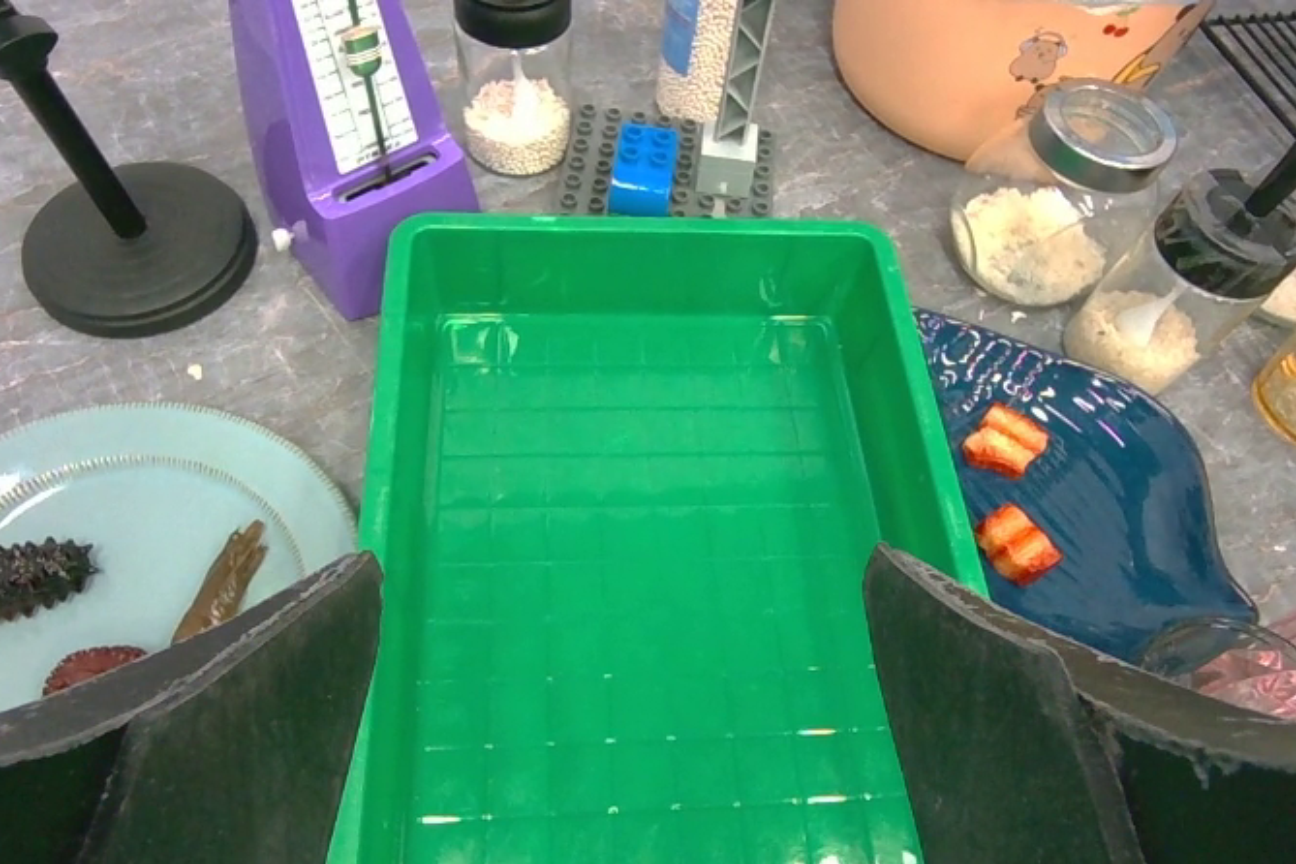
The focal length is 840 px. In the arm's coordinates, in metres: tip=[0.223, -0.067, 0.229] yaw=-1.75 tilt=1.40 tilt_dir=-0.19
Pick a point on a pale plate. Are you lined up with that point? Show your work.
Pale plate: at (140, 479)
Where the gripper would land if lowered straight down: (591, 787)
Gap right in the image ≈ -0.209 m
Gap up in the image ≈ 0.129 m
Image right, in the arm's axes = (cos(yaw), sin(yaw)) = (cos(-1.75), sin(-1.75)) = (-0.178, -0.984)
Image up, in the arm's axes = (-sin(yaw), cos(yaw)) = (0.984, -0.178)
Move = gap right * image right + gap up * image up = -0.209 * (-0.178, -0.984) + 0.129 * (0.984, -0.178) = (0.164, 0.183) m
New position = tip + move = (0.223, -0.067) + (0.164, 0.183) = (0.387, 0.116) m
Distance to move = sqrt(0.164^2 + 0.183^2) = 0.246 m
Lined up (within 0.02 m)? 0.246 >= 0.02, so no
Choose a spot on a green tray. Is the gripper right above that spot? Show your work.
Green tray: at (659, 444)
Where the gripper would land if lowered straight down: (591, 787)
Gap right in the image ≈ 0.031 m
Gap up in the image ≈ 0.161 m
Image right, in the arm's axes = (cos(yaw), sin(yaw)) = (cos(-1.75), sin(-1.75)) = (-0.178, -0.984)
Image up, in the arm's axes = (-sin(yaw), cos(yaw)) = (0.984, -0.178)
Move = gap right * image right + gap up * image up = 0.031 * (-0.178, -0.984) + 0.161 * (0.984, -0.178) = (0.153, -0.059) m
New position = tip + move = (0.223, -0.067) + (0.153, -0.059) = (0.376, -0.126) m
Distance to move = sqrt(0.153^2 + (-0.059)^2) = 0.164 m
Lined up (within 0.02 m)? 0.164 >= 0.02, so no
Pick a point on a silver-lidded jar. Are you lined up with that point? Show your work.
Silver-lidded jar: at (1058, 188)
Where the gripper would land if lowered straight down: (591, 787)
Gap right in the image ≈ 0.230 m
Gap up in the image ≈ 0.274 m
Image right, in the arm's axes = (cos(yaw), sin(yaw)) = (cos(-1.75), sin(-1.75)) = (-0.178, -0.984)
Image up, in the arm's axes = (-sin(yaw), cos(yaw)) = (0.984, -0.178)
Move = gap right * image right + gap up * image up = 0.230 * (-0.178, -0.984) + 0.274 * (0.984, -0.178) = (0.229, -0.275) m
New position = tip + move = (0.223, -0.067) + (0.229, -0.275) = (0.452, -0.342) m
Distance to move = sqrt(0.229^2 + (-0.275)^2) = 0.358 m
Lined up (within 0.02 m)? 0.358 >= 0.02, so no
